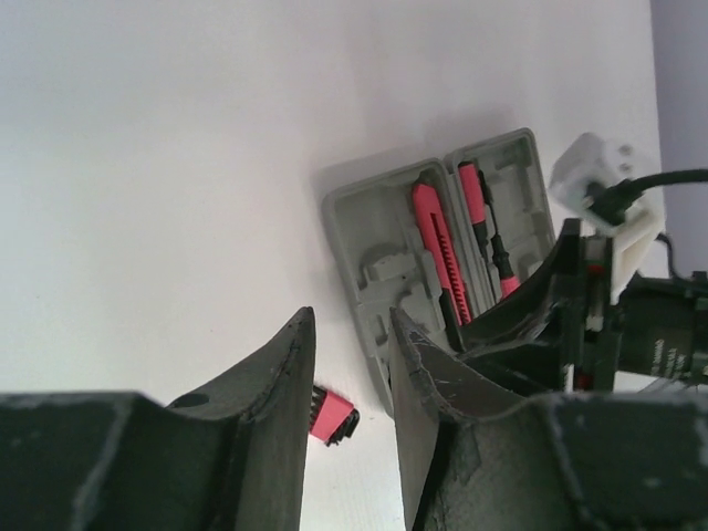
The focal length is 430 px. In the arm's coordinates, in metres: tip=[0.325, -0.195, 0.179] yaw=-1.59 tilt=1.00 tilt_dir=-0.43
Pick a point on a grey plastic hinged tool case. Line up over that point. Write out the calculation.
Grey plastic hinged tool case: at (384, 264)
Where the gripper would land: (222, 295)
Offset right in the image ≈ 0.121 m
Offset up in the image ≈ 0.020 m
Image right, in the arm's axes = (cos(yaw), sin(yaw)) = (cos(-1.59), sin(-1.59)) = (-0.019, -1.000)
Image up, in the arm's axes = (-sin(yaw), cos(yaw)) = (1.000, -0.019)
Move = offset right × image right + offset up × image up = 0.121 × (-0.019, -1.000) + 0.020 × (1.000, -0.019) = (0.018, -0.121) m
Target = tip + move = (0.325, -0.195) + (0.018, -0.121) = (0.343, -0.316) m
Length of the move = √(0.018² + (-0.121)²) = 0.122 m
Already lined up (within 0.02 m)? 0.122 ≥ 0.02, so no
